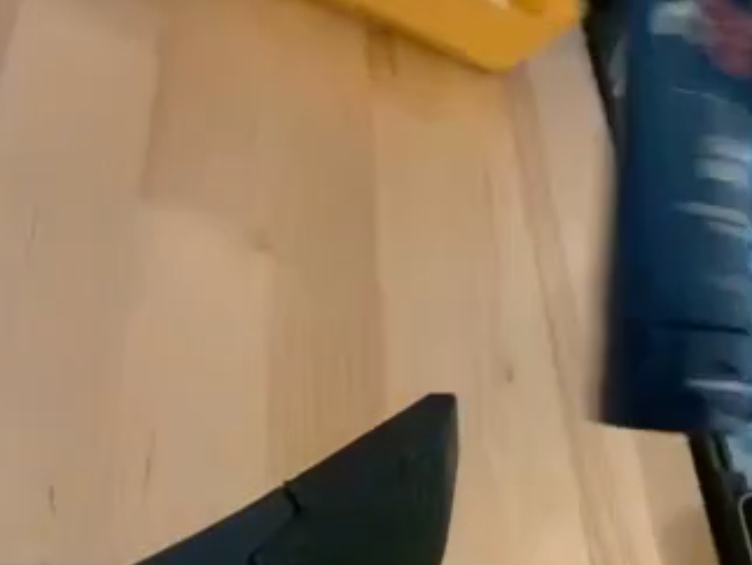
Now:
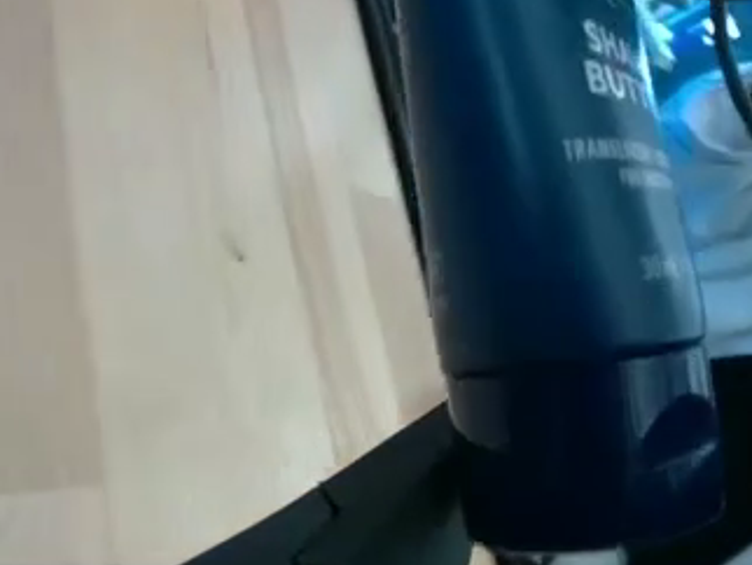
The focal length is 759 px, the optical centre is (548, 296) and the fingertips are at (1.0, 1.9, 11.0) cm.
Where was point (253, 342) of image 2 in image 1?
[518, 455]
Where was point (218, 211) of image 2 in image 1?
[494, 339]
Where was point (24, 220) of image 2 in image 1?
[346, 355]
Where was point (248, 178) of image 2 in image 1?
[518, 306]
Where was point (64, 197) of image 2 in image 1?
[375, 334]
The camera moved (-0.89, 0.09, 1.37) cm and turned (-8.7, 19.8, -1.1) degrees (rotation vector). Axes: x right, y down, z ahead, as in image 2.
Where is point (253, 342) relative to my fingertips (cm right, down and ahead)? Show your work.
In image 1: (518, 455)
Lens distortion: small, but there's too little parallax to triangulate reliably
Depth by eye ≈ 29.6 cm
Right of the camera = (x − centre x) × depth ÷ focal length = (253 − 548) × 29.6 ÷ 759 = -11.5 cm
Down from the camera = (y − centre y) × depth ÷ focal length = (342 − 296) × 29.6 ÷ 759 = 1.8 cm
Offset = (right, down, depth) − fingertips = (-11.5, 1.8, 29.6) − (1.0, 1.9, 11.0) = (-12.5, -0.1, 18.6) cm
Between the fingers? no
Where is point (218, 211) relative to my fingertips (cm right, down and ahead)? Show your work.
In image 1: (494, 339)
Lens distortion: small
Without the rotation = (494, 339) rotated by (8.7, -19.8, 1.1) degrees = (211, 217)
Parallax in x = 211 − 218 = -7 px, too small to triangulate
Depth by eye ≈ 30.4 cm
Right of the camera = (x − centre x) × depth ÷ focal length = (218 − 548) × 30.4 ÷ 759 = -13.2 cm
Down from the camera = (y − centre y) × depth ÷ focal length = (211 − 296) × 30.4 ÷ 759 = -3.4 cm
Offset = (right, down, depth) − fingertips = (-13.2, -3.4, 30.4) − (1.0, 1.9, 11.0) = (-14.2, -5.3, 19.4) cm
Between the fingers? no
